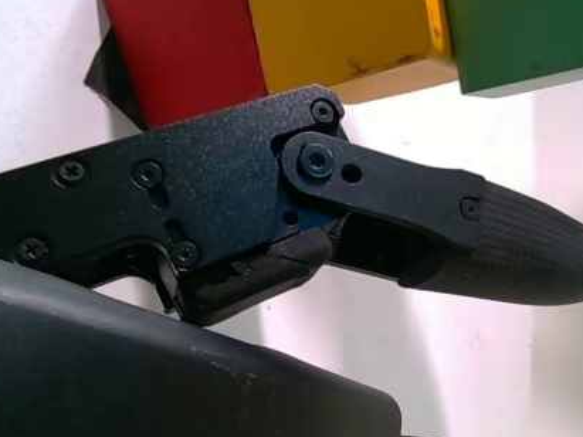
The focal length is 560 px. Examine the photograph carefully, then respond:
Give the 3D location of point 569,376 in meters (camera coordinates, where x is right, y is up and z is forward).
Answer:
(0.368, -0.209, 0.690)

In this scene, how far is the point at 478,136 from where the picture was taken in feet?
1.63

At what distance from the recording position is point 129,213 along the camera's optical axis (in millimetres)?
81

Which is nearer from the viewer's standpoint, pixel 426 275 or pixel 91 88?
pixel 426 275

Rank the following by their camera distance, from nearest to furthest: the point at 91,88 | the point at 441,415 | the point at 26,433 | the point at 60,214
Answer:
the point at 26,433 < the point at 60,214 < the point at 91,88 < the point at 441,415

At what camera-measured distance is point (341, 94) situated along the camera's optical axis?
15.4cm

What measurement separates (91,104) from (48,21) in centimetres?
2.3

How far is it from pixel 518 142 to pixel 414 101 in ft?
1.02

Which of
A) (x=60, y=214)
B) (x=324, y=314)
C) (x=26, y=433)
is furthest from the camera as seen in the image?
(x=324, y=314)

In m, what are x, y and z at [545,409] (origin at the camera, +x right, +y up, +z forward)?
(0.336, -0.252, 0.689)

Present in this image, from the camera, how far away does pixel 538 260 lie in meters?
0.09

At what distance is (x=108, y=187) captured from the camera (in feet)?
0.27

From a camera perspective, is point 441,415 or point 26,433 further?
point 441,415

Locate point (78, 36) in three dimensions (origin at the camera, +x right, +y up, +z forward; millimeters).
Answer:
(-58, 50, 166)

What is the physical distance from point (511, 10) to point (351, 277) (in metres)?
0.16

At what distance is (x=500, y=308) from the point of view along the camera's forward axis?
47.3 cm

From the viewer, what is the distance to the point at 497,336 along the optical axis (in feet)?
1.49

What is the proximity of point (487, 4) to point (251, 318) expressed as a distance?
134 millimetres

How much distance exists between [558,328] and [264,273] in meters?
0.75

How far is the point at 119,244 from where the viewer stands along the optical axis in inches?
3.15

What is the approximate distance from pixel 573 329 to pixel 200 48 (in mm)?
714

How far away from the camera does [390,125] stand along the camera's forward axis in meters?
0.34

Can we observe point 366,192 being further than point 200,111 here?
No
